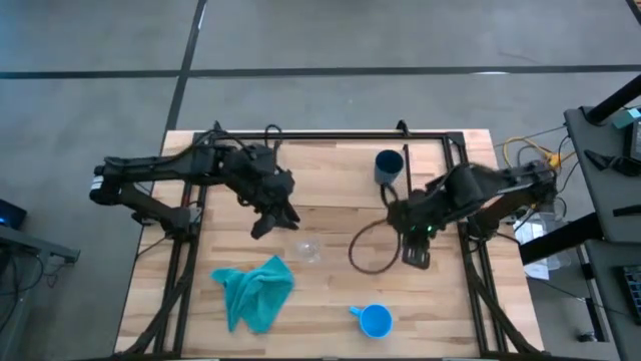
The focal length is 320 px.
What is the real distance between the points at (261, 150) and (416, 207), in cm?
30.3
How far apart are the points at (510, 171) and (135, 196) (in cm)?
80.6
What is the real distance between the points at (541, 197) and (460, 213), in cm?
23.0
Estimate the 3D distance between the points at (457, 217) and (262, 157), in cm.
36.6
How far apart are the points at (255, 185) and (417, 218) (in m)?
0.327
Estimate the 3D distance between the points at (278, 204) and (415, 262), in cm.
32.0
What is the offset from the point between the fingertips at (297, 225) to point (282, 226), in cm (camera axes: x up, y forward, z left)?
0.1, -2.4, 3.2
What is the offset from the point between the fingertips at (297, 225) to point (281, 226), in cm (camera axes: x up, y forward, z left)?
0.1, -2.5, 3.4
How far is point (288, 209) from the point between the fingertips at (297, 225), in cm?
4.4
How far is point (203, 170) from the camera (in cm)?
59.8
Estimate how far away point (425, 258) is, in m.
0.642
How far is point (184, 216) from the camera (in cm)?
92.0
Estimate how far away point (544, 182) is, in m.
0.599
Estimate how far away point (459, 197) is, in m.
0.538
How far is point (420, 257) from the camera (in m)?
0.641
